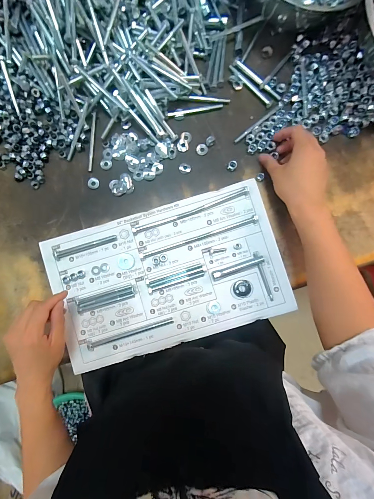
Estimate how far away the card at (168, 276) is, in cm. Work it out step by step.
Opposite edges: (52, 293), (272, 229)
True size ≈ 39.9 cm
Size in the image = √((272 - 52)² + (293 - 229)²) = 229 px
Focal length ≈ 250 px
Distance = focal length × true size / size in the image = 250 × 39.9 / 229 = 43.6 cm
